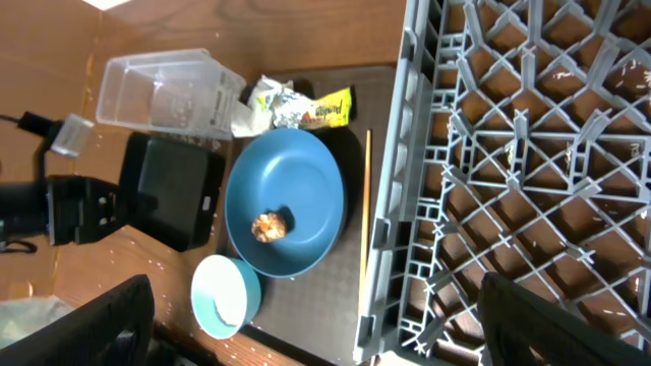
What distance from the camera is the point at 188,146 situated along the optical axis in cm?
63.8

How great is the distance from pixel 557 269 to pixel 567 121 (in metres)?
0.14

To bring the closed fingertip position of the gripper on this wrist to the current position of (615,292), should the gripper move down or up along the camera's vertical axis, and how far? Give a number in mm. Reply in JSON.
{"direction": "down", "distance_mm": 58}

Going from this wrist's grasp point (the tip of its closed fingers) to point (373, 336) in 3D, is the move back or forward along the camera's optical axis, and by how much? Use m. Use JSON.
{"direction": "forward", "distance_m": 0.233}

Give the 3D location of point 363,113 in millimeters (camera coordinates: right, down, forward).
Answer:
(56, -92, 448)

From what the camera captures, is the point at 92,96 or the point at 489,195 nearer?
the point at 489,195

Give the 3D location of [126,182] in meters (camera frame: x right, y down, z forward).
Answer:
(-0.418, 0.003, 0.700)

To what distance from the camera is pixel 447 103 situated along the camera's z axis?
15.02 inches

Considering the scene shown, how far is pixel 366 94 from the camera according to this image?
44.8cm

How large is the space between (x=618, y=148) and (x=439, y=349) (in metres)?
0.26

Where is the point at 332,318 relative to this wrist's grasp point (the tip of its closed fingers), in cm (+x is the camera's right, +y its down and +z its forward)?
(1.3, 14.9, 34.4)

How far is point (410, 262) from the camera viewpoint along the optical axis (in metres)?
0.38

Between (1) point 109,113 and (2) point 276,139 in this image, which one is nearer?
(2) point 276,139

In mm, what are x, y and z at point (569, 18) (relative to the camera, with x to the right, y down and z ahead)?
(248, -163, 329)

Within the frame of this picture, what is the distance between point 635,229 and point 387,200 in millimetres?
215

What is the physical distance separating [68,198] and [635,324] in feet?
1.71

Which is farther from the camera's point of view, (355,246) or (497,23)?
(355,246)

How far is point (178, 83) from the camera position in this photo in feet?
2.24

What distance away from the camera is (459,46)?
1.238 feet

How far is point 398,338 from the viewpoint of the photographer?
1.239 ft

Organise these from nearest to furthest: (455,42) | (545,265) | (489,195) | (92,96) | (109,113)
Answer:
(545,265) < (489,195) < (455,42) < (109,113) < (92,96)

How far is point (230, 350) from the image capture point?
0.53 m

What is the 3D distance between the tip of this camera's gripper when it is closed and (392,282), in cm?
28.8

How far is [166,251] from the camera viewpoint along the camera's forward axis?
2.113 feet

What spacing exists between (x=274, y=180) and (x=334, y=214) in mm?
120

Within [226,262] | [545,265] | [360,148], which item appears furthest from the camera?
[226,262]

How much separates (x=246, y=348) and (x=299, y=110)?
0.38m
